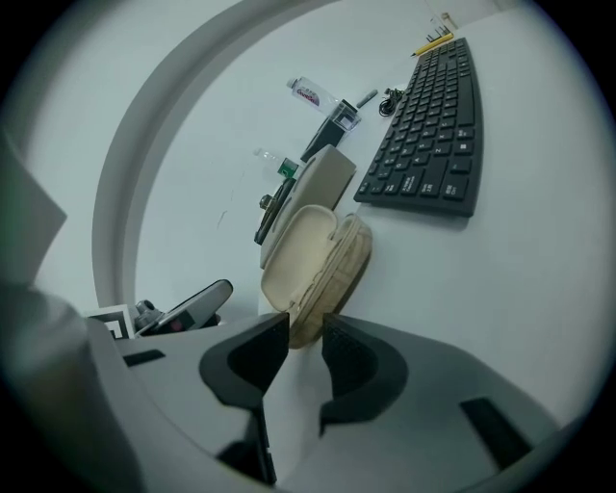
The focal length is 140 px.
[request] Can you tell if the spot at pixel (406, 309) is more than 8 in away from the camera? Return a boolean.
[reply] False
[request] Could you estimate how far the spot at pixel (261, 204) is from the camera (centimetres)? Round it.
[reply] Maybe 49 cm.
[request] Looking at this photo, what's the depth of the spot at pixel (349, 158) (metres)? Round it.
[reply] Somewhere near 0.29 m.
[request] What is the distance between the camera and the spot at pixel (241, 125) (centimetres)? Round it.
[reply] About 44 cm.
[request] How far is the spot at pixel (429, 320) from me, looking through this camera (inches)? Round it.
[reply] The spot at pixel (429, 320) sits about 3 in away.
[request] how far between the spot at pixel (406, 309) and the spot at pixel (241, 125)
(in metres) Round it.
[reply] Straight line: 0.69 m.
